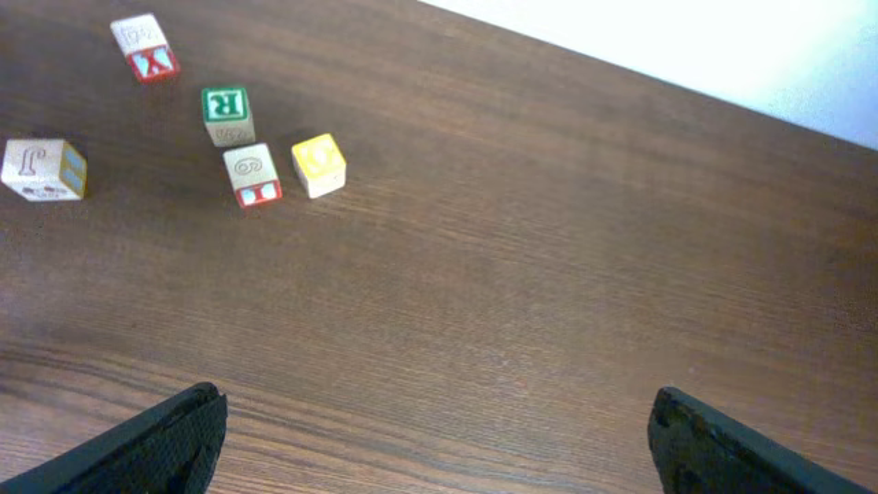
(1) How far across, left or right, is the red-faced cube @ 139,33 from the jaws (mm)? Answer in a sentence.
Solution: Seen from the wrist camera, the red-faced cube @ 139,33 is offset from the fingertips by 222 millimetres to the left.
(2) How much higher or lower than the tool line is the red-faced cube @ 139,33, as seen by the wrist camera (mm)? Answer in a sentence.
Solution: The TCP, moving up or down in the tool frame to center on the red-faced cube @ 139,33, needs to go 78 millimetres up.
(3) What's the along-axis gap between the gripper tips and the red-faced cube @ 139,33 (mm)? Answer in a sentence.
Solution: The axial distance from the jaws to the red-faced cube @ 139,33 is 290 millimetres.
